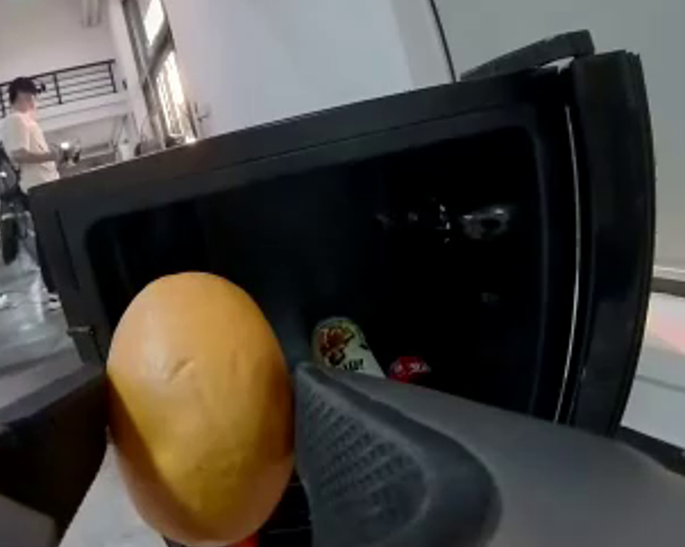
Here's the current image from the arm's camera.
1. At what distance from the camera does the point at (323, 87) appear?
A: 709mm B: 323mm C: 1554mm D: 3408mm
C
2. Distance from camera: which is greater, the point at (323, 209) or the point at (100, 182)?
A: the point at (323, 209) B: the point at (100, 182)
A
3. How far off is the point at (445, 112) from whoever took this picture?
A: 220mm B: 365mm
A
4. How far does the point at (445, 221) lie from the point of view of this shot?
A: 1228mm B: 305mm C: 485mm D: 772mm
B
5. Would you say the point at (375, 55) is behind the point at (110, 194), depth-wise, from the camera's view?
A: Yes B: No
A
6. distance the point at (323, 209) and the point at (110, 194)
A: 190mm B: 51mm C: 367mm D: 98mm
C
7. How far does the point at (445, 221) sit from the point at (445, 112)?
A: 202mm B: 104mm
B
